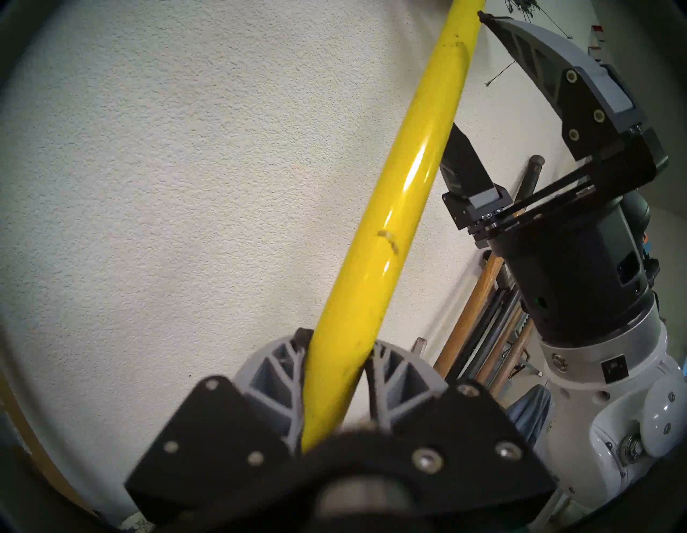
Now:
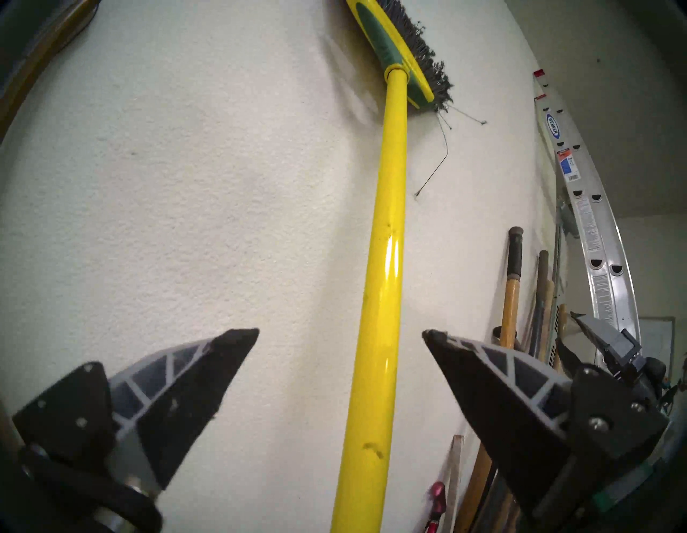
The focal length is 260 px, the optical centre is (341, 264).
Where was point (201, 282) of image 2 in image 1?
[178, 95]
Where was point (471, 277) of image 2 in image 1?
hidden
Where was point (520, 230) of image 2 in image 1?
[541, 160]
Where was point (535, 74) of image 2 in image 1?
[593, 28]
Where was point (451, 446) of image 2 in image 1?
[412, 347]
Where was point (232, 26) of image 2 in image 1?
out of view
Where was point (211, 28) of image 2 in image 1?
out of view
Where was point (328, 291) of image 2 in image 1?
[315, 143]
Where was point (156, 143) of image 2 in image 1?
out of view
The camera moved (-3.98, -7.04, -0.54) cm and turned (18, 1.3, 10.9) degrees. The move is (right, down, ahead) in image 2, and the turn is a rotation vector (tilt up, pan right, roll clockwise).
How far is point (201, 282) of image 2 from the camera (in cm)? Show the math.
Same point in image 1: (178, 95)
Lens distortion: too large to triangulate
Depth by eye ≈ 24.3 cm
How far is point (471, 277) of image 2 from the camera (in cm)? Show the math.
Same point in image 1: hidden, so can't triangulate
Depth by eye ≈ 58.5 cm
